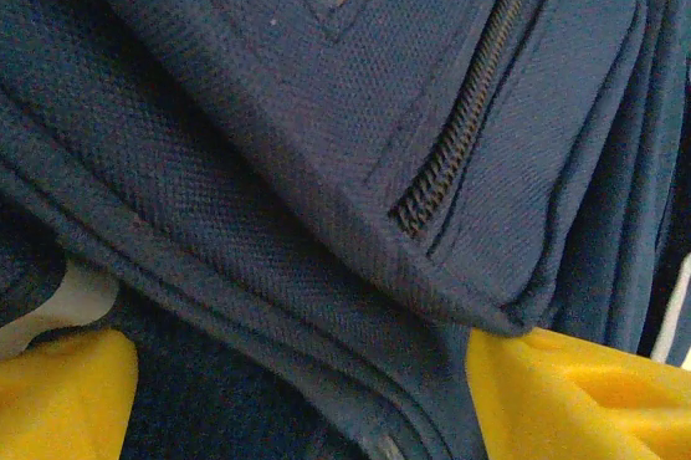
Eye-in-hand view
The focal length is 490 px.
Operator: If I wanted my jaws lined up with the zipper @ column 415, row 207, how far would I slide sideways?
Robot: Something like 2.3cm to the right.
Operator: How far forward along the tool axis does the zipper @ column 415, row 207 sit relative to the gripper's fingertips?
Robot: About 1.5cm along the axis.
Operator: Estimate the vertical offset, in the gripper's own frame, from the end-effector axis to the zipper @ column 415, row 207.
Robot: It's 2.2cm up in the gripper's frame.
